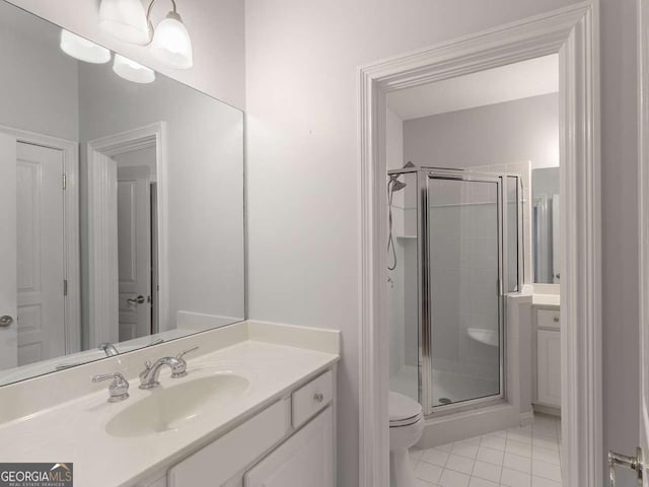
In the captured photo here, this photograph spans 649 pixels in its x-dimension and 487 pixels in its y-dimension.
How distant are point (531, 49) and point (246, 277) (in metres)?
1.46

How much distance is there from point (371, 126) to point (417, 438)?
1.53 m

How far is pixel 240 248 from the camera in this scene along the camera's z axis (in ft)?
5.48

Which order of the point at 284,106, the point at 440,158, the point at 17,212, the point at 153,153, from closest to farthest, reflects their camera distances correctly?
the point at 17,212
the point at 153,153
the point at 284,106
the point at 440,158

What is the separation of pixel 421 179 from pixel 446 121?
1.13 metres

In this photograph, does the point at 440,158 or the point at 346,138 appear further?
the point at 440,158

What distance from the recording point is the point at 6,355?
3.00ft

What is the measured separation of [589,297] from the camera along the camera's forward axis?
102cm

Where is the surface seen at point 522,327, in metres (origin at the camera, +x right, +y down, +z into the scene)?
(1.49, 0.63, 2.55)

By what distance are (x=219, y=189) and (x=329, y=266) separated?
631mm

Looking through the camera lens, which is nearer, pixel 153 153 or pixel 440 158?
pixel 153 153

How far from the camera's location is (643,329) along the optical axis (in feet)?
2.31

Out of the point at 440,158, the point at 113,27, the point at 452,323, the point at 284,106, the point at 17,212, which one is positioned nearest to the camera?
the point at 17,212

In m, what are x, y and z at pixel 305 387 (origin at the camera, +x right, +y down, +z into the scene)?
(-0.07, 0.51, 1.22)

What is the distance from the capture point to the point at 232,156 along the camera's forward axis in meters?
1.64

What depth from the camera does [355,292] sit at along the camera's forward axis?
4.66 ft

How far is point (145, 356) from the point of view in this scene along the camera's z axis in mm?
1228

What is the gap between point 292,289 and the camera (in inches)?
61.7

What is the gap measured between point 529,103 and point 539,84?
247 millimetres

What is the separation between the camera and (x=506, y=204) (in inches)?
108

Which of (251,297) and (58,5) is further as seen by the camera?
(251,297)

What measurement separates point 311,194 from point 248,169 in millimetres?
391

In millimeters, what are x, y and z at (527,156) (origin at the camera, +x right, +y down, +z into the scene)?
(1786, -762, 2986)
